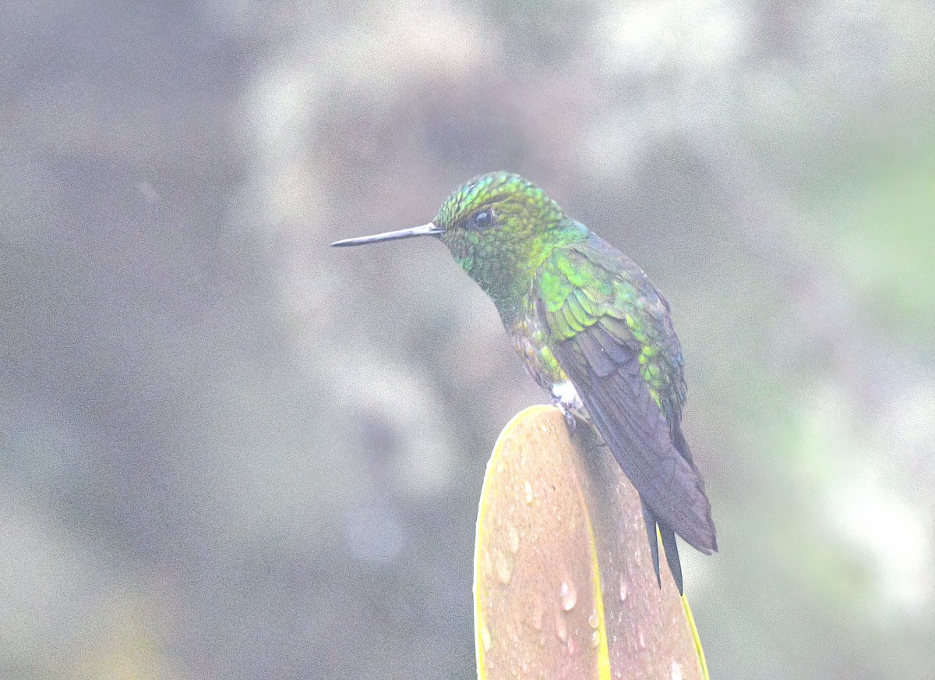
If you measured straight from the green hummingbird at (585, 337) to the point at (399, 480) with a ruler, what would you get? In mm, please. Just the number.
74
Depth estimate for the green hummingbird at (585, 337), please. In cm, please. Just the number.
22
